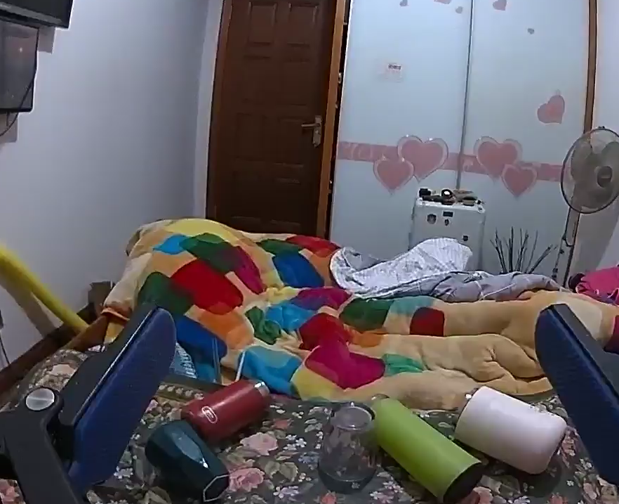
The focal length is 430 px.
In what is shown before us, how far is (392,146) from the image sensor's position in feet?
7.494

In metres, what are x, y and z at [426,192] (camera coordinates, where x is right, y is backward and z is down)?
(0.601, -2.153, -0.298)

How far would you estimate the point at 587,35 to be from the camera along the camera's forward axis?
190.6 centimetres

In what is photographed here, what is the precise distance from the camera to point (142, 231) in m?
1.306

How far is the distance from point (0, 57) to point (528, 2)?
2545 mm

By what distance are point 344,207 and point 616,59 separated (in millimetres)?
1766

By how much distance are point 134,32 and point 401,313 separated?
1.860 metres

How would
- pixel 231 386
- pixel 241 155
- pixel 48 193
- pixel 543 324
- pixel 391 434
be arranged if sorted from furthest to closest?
1. pixel 241 155
2. pixel 48 193
3. pixel 231 386
4. pixel 391 434
5. pixel 543 324

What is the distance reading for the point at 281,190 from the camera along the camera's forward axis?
9.938ft

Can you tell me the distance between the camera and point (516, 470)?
46.5 cm

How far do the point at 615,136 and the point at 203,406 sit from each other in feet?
6.686

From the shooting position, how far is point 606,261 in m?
1.902

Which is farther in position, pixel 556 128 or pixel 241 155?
pixel 241 155

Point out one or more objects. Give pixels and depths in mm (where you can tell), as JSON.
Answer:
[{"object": "clear glass cup", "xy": [346, 446]}, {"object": "dark teal cup", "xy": [187, 464], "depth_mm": 423}]

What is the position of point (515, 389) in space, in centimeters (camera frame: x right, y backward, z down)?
(40.1, -76.8, 28.9)

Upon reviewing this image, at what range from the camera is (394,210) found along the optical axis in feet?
7.777

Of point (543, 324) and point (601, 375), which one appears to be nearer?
point (601, 375)

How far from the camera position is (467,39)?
2.047m
